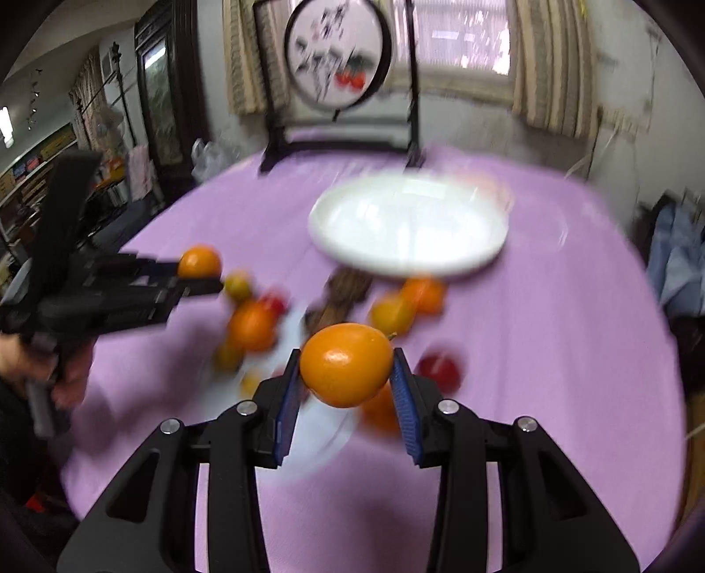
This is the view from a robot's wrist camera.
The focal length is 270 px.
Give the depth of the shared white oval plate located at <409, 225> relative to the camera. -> About 14 in
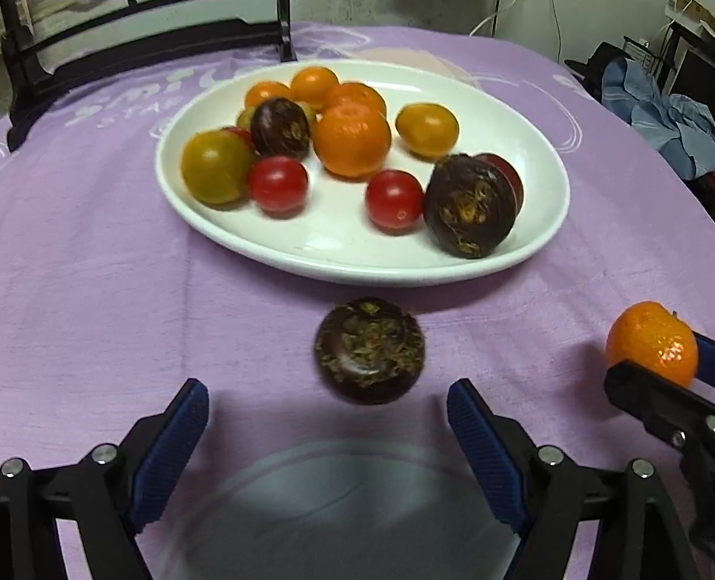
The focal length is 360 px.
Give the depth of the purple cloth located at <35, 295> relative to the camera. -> About 5 in
